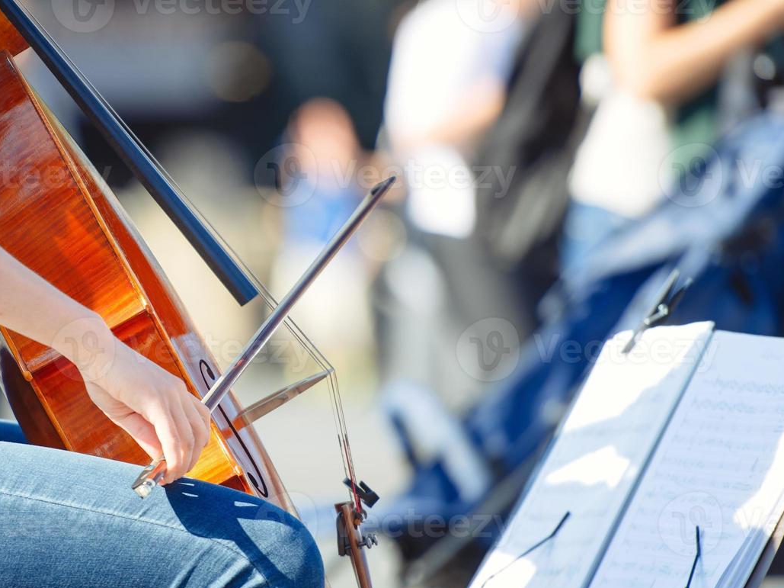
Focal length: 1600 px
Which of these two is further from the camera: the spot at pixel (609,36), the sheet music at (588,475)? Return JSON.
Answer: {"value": "spot at pixel (609,36)"}
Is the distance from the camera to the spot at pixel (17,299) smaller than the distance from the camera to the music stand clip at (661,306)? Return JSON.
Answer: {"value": true}
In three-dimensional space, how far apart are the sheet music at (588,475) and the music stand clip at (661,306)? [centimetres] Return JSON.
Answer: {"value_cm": 16.3}
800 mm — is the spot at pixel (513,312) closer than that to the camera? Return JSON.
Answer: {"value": false}
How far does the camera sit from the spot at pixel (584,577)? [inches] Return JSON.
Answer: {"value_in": 46.4}
